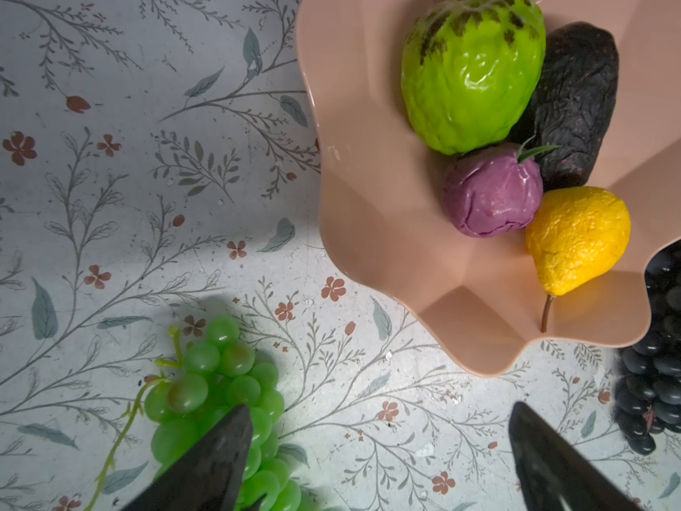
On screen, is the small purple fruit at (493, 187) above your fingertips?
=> yes
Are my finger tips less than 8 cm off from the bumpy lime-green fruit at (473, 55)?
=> no
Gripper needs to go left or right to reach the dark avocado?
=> right
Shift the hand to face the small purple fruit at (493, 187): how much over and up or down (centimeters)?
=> 6.3 cm right, 4.8 cm up
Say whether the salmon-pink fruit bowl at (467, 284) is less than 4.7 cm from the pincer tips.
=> no
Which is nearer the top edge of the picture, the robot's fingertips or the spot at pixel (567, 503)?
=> the robot's fingertips
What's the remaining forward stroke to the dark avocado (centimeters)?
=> 11.6 cm
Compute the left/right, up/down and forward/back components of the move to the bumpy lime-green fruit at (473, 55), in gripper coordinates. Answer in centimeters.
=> 4.3 cm right, 10.5 cm up, 9.0 cm forward
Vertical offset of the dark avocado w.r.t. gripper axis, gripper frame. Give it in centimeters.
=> 8.3 cm up
